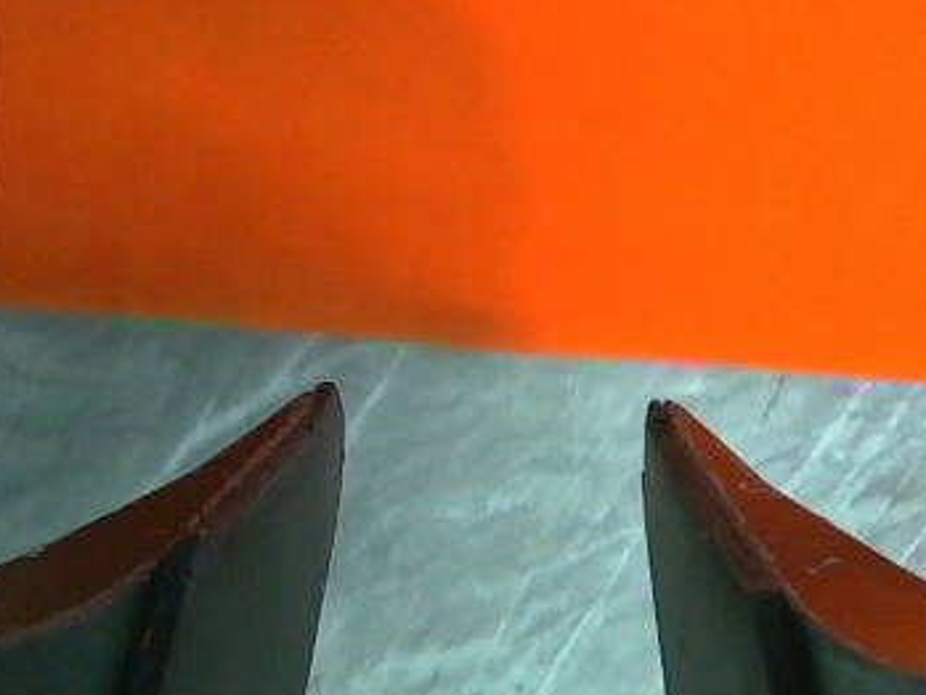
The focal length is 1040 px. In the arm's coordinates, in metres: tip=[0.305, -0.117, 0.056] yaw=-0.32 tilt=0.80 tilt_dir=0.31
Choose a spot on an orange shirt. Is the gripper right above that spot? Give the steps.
Orange shirt: at (839, 11)
Where the gripper would land: (359, 327)
Error right in the picture ≈ 0.118 m
Error up in the picture ≈ 0.040 m
Picture right, in the arm's axes = (cos(yaw), sin(yaw)) = (cos(-0.32), sin(-0.32)) = (0.949, -0.315)
Picture up, in the arm's axes = (-sin(yaw), cos(yaw)) = (0.315, 0.949)
Move = error right * picture right + error up * picture up = 0.118 * (0.949, -0.315) + 0.040 * (0.315, 0.949) = (0.125, 0.001) m
Goal = tip + move = (0.305, -0.117) + (0.125, 0.001) = (0.430, -0.116) m
Distance to move = sqrt(0.125^2 + 0.001^2) = 0.125 m
Lined up (within 0.02 m)? 0.125 >= 0.02, so no
